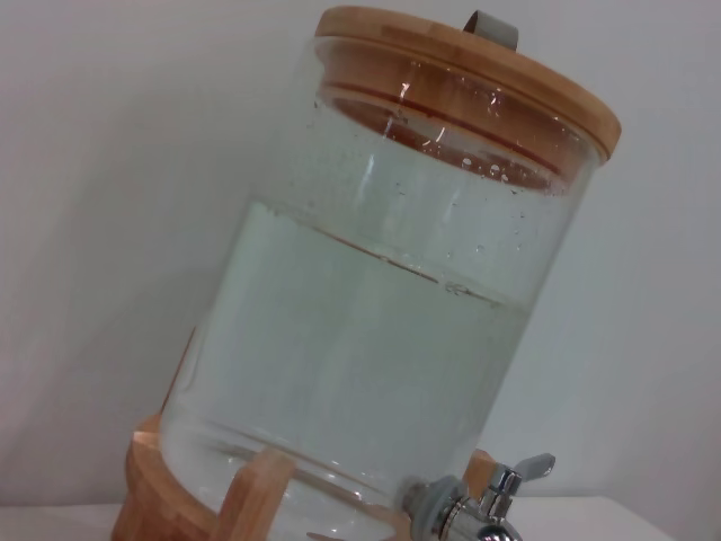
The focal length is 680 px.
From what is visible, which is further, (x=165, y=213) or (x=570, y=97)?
(x=165, y=213)

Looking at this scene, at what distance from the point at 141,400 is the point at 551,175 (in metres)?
0.298

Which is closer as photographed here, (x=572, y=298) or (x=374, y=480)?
(x=374, y=480)

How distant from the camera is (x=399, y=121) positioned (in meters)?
0.278

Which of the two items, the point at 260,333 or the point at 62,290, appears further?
the point at 62,290

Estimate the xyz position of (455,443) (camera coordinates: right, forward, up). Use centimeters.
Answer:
(4.5, 30.6, -7.6)

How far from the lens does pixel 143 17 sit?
0.378 meters

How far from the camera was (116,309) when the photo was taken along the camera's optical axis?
1.373ft

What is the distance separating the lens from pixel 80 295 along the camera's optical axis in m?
0.404

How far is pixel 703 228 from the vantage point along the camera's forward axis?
0.754 metres

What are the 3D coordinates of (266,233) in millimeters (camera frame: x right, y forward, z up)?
(-37, 293, 17)

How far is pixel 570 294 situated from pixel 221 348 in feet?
1.507

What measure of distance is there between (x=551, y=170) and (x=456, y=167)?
0.142ft

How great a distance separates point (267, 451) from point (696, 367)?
76.4 cm

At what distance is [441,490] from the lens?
0.985ft

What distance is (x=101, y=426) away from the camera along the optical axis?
0.438 metres

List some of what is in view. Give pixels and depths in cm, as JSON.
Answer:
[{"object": "wooden lid", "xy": [473, 78], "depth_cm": 26.9}]

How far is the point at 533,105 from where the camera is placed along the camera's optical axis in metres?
0.272
